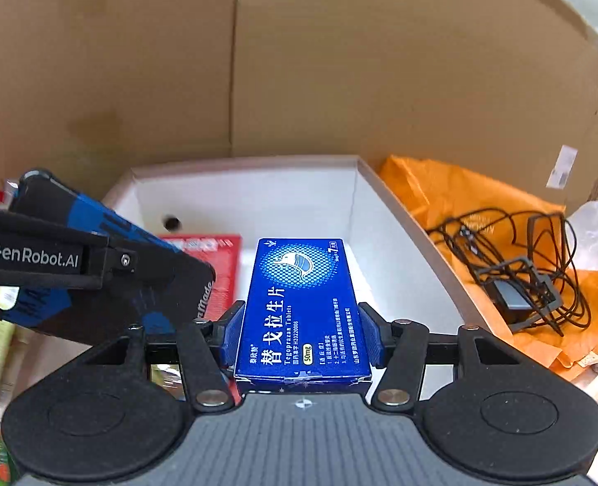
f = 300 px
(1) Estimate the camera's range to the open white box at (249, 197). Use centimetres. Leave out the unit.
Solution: 34
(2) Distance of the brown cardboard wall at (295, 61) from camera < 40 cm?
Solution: Yes.
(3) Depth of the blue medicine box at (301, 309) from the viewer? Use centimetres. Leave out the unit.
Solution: 13
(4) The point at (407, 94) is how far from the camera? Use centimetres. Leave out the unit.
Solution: 32
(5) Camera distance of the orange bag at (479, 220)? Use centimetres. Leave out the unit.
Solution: 37
